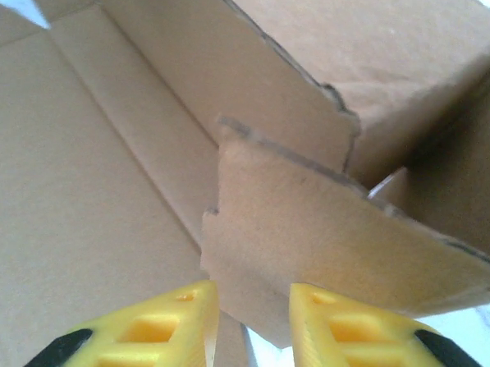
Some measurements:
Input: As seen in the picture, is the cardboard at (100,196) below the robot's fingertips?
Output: No.
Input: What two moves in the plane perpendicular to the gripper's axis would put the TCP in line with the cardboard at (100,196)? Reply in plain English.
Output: You'd move 0.101 m left and 0.030 m down.
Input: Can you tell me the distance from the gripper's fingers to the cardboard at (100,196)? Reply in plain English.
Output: I'd put it at 0.155 m.
